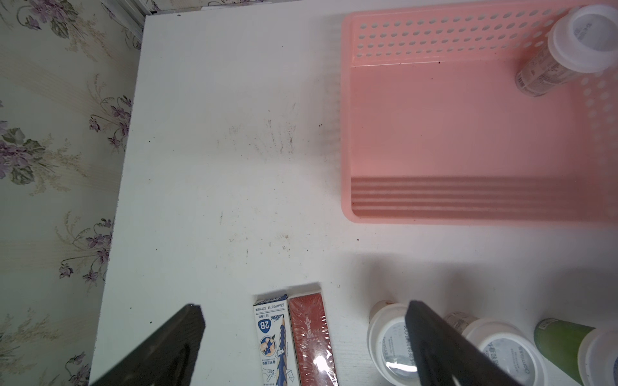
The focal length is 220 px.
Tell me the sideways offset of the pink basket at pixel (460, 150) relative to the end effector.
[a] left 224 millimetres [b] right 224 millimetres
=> b
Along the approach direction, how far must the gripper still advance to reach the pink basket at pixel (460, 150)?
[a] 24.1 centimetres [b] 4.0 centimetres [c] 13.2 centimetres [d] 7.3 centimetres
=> a
